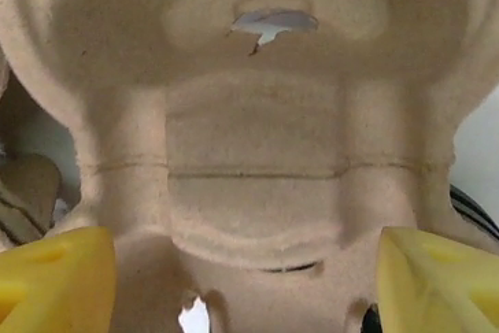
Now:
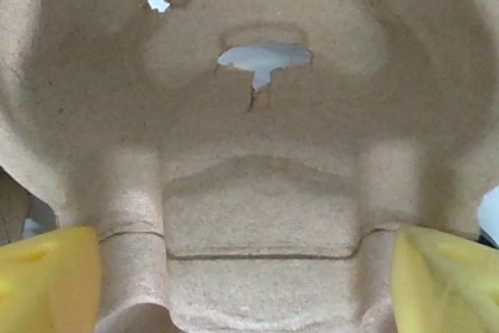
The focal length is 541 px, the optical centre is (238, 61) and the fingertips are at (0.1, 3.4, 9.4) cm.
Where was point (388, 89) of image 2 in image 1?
[384, 47]
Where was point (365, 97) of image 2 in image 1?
[362, 53]
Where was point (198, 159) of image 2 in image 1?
[197, 87]
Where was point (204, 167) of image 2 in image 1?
[202, 94]
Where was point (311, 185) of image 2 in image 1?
[297, 109]
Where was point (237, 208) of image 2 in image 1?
[229, 129]
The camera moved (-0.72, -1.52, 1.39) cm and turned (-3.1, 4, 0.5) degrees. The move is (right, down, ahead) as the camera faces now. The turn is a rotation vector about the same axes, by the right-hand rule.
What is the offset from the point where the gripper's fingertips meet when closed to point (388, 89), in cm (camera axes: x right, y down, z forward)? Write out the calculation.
Match in image 1: (384, 47)
Lens distortion: small
Without the rotation = (384, 47) rotated by (3.1, -4, -0.5) degrees = (344, 17)
Shift in y = 17 − 89 = -72 px
Pixels from centre = 17 − 61 = -44 px
Depth = (focal length × move down − pixels from centre × move ahead) ÷ shift = (541 × (-1.52) − (-44) × 1.39) ÷ (-72) = (-822.32 − (-61.16)) ÷ (-72) = -761.16 ÷ (-72) = 10.6 cm
Right of the camera = (x − centre x) × depth ÷ focal length = (388 − 238) × 10.6 ÷ 541 = 2.9 cm
Down from the camera = (y − centre y) × depth ÷ focal length = (89 − 61) × 10.6 ÷ 541 = 0.5 cm
Offset = (right, down, depth) − fingertips = (2.9, 0.5, 10.6) − (0.1, 3.4, 9.4) = (2.8, -2.9, 1.2) cm
Between the fingers? no
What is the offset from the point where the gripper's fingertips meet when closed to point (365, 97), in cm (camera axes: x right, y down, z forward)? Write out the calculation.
Match in image 1: (362, 53)
Lens distortion: small
Without the rotation = (362, 53) rotated by (3.1, -4, -0.5) degrees = (323, 23)
Shift in y = 23 − 97 = -74 px
Pixels from centre = 23 − 61 = -38 px
Depth = (focal length × move down − pixels from centre × move ahead) ÷ shift = (541 × (-1.52) − (-38) × 1.39) ÷ (-74) = (-822.32 − (-52.82)) ÷ (-74) = -769.5 ÷ (-74) = 10.4 cm
Right of the camera = (x − centre x) × depth ÷ focal length = (365 − 238) × 10.4 ÷ 541 = 2.4 cm
Down from the camera = (y − centre y) × depth ÷ focal length = (97 − 61) × 10.4 ÷ 541 = 0.7 cm
Offset = (right, down, depth) − fingertips = (2.4, 0.7, 10.4) − (0.1, 3.4, 9.4) = (2.3, -2.7, 1.0) cm
Between the fingers? no
